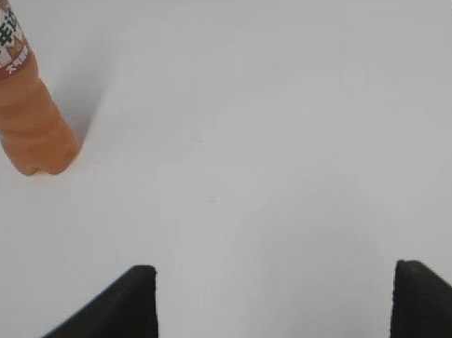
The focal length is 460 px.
1. lateral/vertical alignment correction for the label
In mm, please. Use a full sentence.
The planar move that aligns the end effector with the label is 203 millimetres to the left and 35 millimetres up.
2. left or right of the jaws: the bottle
Use a full sentence.
Relative to the end effector, the bottle falls on the left.
3. What's the remaining forward stroke to the label (mm)? Use a full sentence.
Looking down the gripper's axis, the fingertips are behind the label by 277 millimetres.
